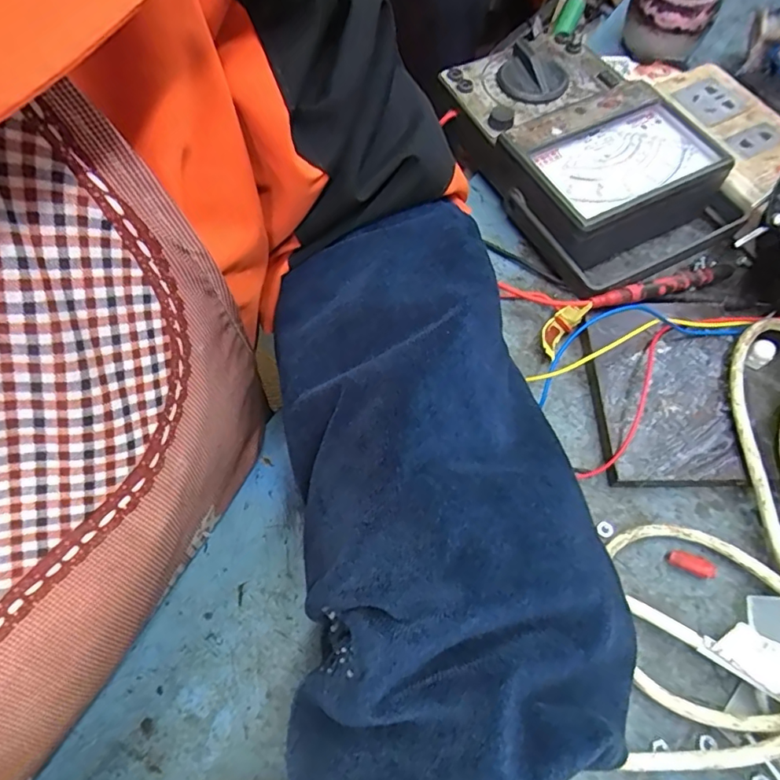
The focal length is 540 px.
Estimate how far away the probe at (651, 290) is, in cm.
31.0
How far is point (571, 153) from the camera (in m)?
0.318
